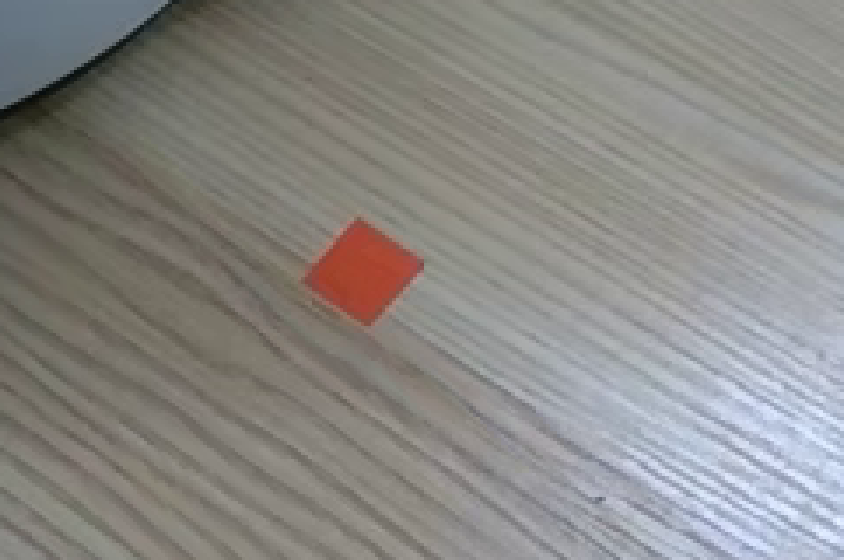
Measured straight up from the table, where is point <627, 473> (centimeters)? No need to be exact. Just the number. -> 0
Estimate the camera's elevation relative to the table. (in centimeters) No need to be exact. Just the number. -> 28
